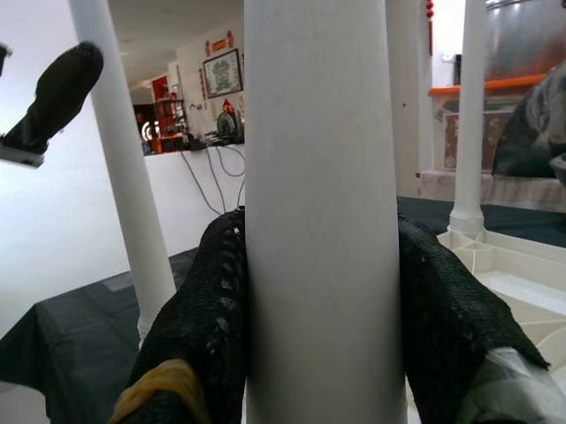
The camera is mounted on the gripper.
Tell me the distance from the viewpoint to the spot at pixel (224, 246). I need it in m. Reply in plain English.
In this image, the depth of the spot at pixel (224, 246) is roughly 0.074 m.
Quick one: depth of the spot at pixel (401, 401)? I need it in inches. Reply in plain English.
Measured from the camera, the spot at pixel (401, 401) is 3.0 in away.
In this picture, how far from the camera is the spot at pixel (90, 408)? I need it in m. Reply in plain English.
The estimated depth of the spot at pixel (90, 408) from the camera is 0.352 m.
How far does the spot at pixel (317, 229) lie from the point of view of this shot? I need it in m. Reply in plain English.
From where the picture was taken, the spot at pixel (317, 229) is about 0.068 m away.
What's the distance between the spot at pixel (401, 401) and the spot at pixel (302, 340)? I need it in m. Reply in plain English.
The 3D distance between the spot at pixel (401, 401) and the spot at pixel (302, 340) comes to 0.027 m.
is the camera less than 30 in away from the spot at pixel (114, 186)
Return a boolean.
true
